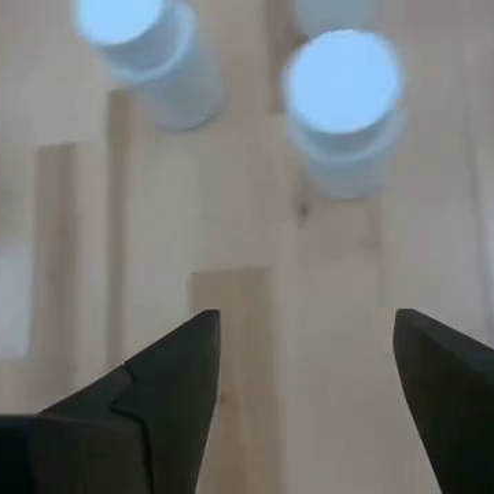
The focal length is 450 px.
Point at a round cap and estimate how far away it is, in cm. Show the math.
Location: (342, 77)
Edge pixels: (300, 131), (387, 44)
Span in pixels = √((387 − 300)² + (131 − 44)²) = 123 px
Actual span ≈ 3.7 cm
Depth = focal length × actual span / span in pixels = 450 × 3.7 / 123 = 13.5 cm
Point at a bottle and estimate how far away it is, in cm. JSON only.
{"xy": [142, 32], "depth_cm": 15.6}
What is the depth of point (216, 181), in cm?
21.7
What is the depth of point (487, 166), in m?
0.194
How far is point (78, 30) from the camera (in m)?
0.247
